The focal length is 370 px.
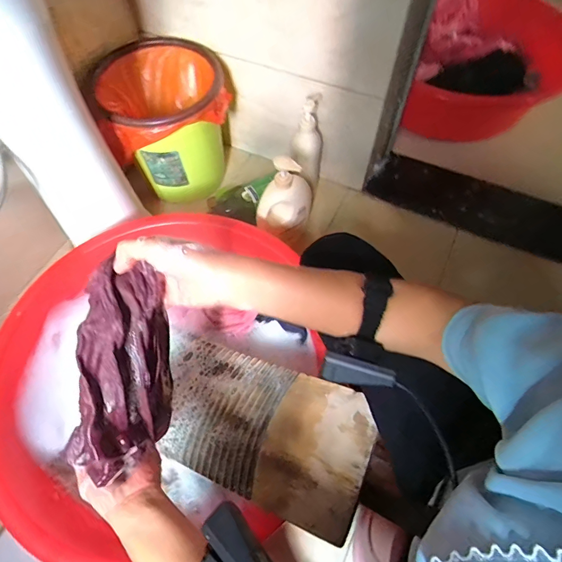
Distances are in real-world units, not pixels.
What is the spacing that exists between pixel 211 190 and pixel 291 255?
0.394m

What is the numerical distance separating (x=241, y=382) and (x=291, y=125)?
65.7 centimetres

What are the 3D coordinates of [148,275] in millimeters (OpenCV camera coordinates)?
(-129, -5, 364)

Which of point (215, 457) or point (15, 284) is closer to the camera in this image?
point (215, 457)

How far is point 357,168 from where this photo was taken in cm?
94.5

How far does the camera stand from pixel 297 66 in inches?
31.60

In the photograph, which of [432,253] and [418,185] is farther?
[418,185]

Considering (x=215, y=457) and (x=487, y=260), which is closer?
(x=215, y=457)

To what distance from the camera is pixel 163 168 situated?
2.819ft

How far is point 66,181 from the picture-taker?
72.2 centimetres

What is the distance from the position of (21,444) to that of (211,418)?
0.294m

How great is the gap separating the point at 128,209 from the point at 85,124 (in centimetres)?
20.7

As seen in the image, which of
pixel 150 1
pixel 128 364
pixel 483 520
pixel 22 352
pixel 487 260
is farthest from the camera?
pixel 487 260

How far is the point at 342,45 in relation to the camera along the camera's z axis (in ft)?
2.396

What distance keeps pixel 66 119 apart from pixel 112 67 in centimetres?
27.5

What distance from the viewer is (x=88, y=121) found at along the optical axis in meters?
0.651

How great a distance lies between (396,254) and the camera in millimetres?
982

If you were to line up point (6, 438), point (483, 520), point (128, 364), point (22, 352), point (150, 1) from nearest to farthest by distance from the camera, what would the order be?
point (483, 520) → point (128, 364) → point (6, 438) → point (22, 352) → point (150, 1)

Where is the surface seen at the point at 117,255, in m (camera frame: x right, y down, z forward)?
(-0.152, -0.024, 0.347)

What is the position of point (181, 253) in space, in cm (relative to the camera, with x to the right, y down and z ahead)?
(-9.0, -2.5, 33.9)

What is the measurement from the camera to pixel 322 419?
21.65 inches

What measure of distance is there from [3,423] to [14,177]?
0.477m

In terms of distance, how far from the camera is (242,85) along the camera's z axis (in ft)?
2.956
